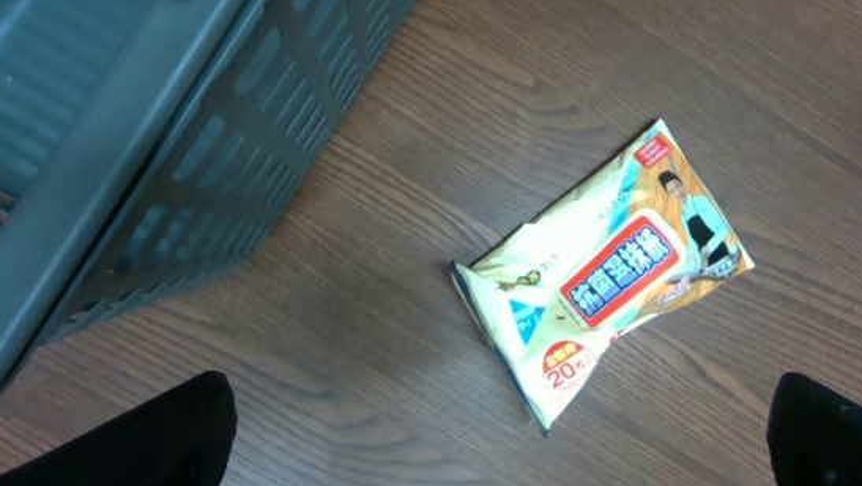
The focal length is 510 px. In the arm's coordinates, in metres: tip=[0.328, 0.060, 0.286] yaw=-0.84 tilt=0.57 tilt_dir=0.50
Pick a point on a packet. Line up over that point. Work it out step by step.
Packet: pixel (629, 250)
Going straight down, the gripper lands at: (435, 305)
Gap right in the picture ≈ 0.137 m
Gap up in the picture ≈ 0.041 m
Picture right, in the arm's axes = (cos(yaw), sin(yaw)) = (cos(-0.84), sin(-0.84)) = (0.667, -0.745)
Picture up, in the arm's axes = (-sin(yaw), cos(yaw)) = (0.745, 0.667)
Move = gap right * picture right + gap up * picture up = 0.137 * (0.667, -0.745) + 0.041 * (0.745, 0.667) = (0.122, -0.075) m
Goal = tip + move = (0.328, 0.060) + (0.122, -0.075) = (0.450, -0.015) m
Distance to move = sqrt(0.122^2 + (-0.075)^2) = 0.143 m
Lined up already (within 0.02 m)? 0.143 >= 0.02, so no
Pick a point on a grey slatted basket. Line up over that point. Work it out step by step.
Grey slatted basket: pixel (153, 179)
Going straight down, the gripper lands at: (435, 305)
Gap right in the picture ≈ -0.091 m
Gap up in the picture ≈ 0.051 m
Picture right, in the arm's axes = (cos(yaw), sin(yaw)) = (cos(-0.84), sin(-0.84)) = (0.667, -0.745)
Picture up, in the arm's axes = (-sin(yaw), cos(yaw)) = (0.745, 0.667)
Move = gap right * picture right + gap up * picture up = -0.091 * (0.667, -0.745) + 0.051 * (0.745, 0.667) = (-0.023, 0.102) m
Goal = tip + move = (0.328, 0.060) + (-0.023, 0.102) = (0.305, 0.162) m
Distance to move = sqrt((-0.023)^2 + 0.102^2) = 0.105 m
Lined up already (within 0.02 m)? 0.105 >= 0.02, so no
